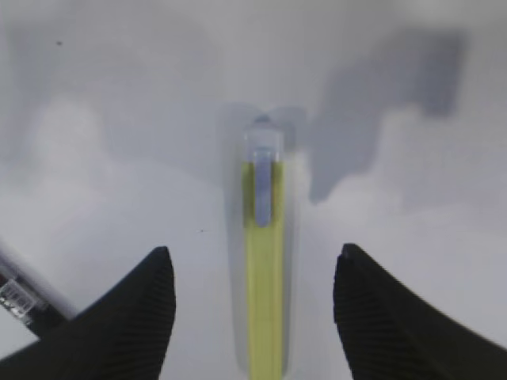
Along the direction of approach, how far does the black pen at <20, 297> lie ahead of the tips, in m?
0.035
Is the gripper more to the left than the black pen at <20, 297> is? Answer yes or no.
no
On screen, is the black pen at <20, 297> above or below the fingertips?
below
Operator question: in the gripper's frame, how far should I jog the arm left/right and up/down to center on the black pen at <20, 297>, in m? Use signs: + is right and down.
(-0.098, 0.044)
